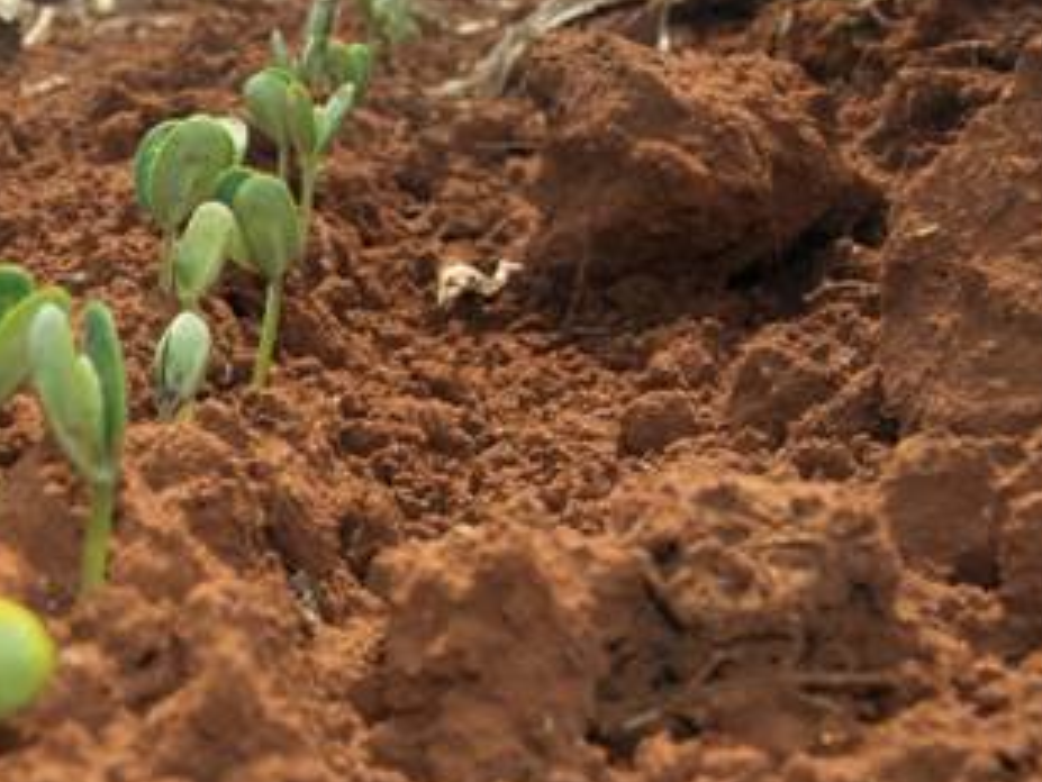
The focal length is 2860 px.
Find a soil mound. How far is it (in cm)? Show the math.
Location: (679, 160)
Opposite edges: (544, 146), (871, 190)
Size in the image = √((871 − 544)² + (190 − 146)²) = 330 px
Physical size ≈ 6.3 cm
Depth = focal length × physical size / size in the image = 2860 × 6.3 / 330 = 54.6 cm
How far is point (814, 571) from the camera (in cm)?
33.9
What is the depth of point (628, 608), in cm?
34.1
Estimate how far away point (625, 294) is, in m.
0.550
